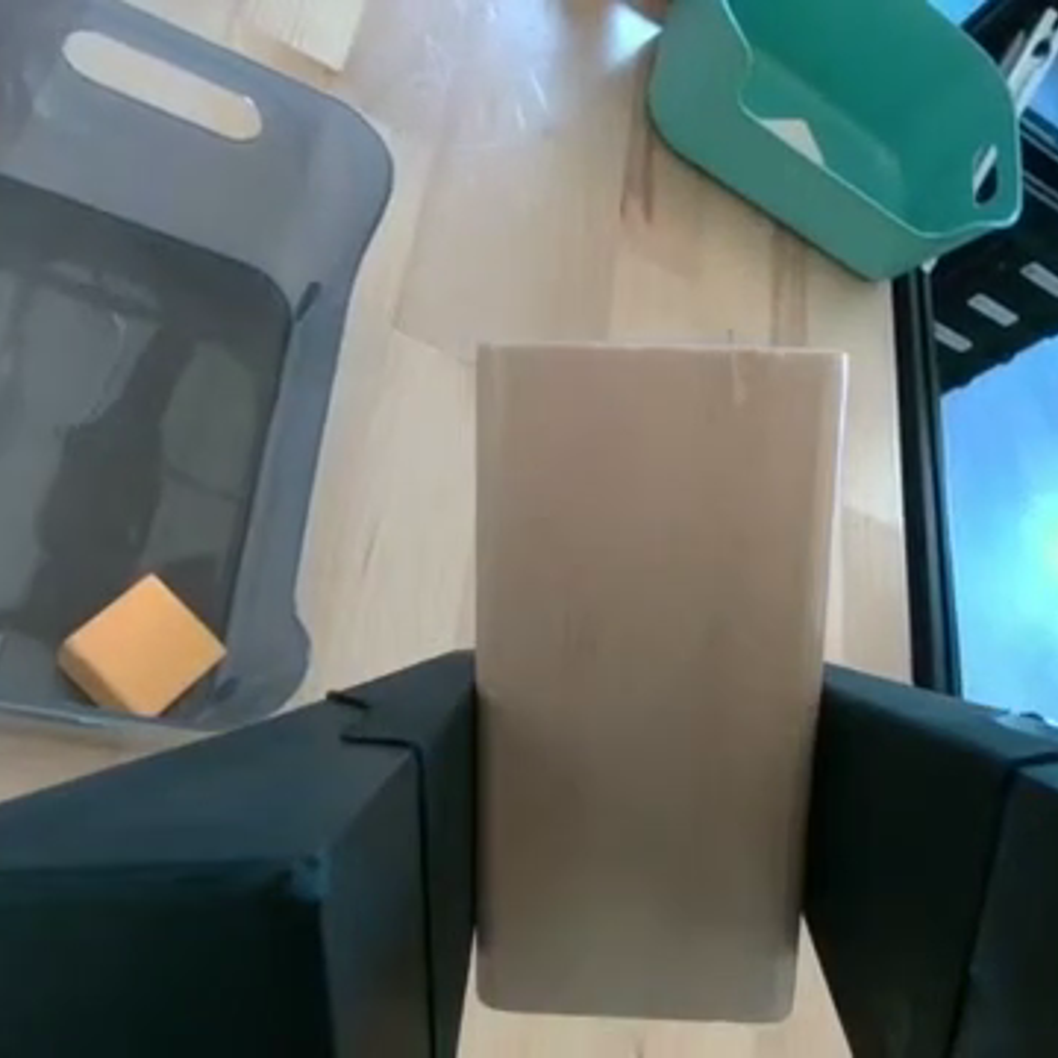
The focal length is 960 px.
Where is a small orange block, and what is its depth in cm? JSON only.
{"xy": [142, 650], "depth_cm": 25.8}
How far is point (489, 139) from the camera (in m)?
0.438
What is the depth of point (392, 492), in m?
0.352
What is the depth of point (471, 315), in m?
0.398
